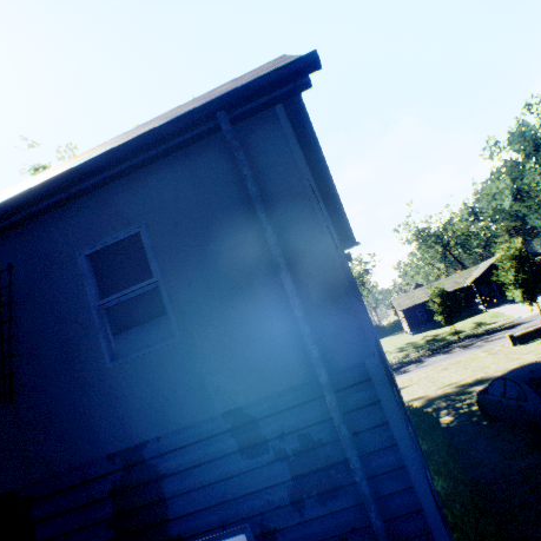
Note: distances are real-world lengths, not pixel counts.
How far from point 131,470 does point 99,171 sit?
365 centimetres

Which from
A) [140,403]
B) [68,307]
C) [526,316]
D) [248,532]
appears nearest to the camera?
[248,532]

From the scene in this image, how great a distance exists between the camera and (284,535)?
4.10 m

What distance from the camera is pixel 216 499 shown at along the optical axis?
171 inches

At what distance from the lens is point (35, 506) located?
4.96 metres

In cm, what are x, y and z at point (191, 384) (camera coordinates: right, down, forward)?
(-93, 137, 460)

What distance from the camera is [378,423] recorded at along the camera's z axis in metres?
3.96

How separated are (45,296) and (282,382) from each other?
3.38m

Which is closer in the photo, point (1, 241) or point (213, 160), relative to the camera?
point (213, 160)

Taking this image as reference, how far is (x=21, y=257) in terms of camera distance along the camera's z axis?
18.0 feet

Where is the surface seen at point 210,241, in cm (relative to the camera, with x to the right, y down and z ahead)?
(-72, -36, 476)

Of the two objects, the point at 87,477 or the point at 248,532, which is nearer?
the point at 248,532

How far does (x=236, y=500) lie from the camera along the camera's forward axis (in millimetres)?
4288

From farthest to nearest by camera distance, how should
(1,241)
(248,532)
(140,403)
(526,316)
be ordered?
1. (526,316)
2. (1,241)
3. (140,403)
4. (248,532)

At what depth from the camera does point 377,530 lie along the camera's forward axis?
3724 mm

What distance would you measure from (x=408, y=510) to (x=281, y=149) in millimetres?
4306

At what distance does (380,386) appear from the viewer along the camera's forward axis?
3.99 metres

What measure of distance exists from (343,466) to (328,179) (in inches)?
395

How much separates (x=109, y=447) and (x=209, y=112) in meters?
4.20

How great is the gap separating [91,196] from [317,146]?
8.09m

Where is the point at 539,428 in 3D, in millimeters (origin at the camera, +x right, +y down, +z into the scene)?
(6450, 3789, 8371)

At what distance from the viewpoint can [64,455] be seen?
4945 millimetres

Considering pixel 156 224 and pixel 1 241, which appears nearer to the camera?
pixel 156 224
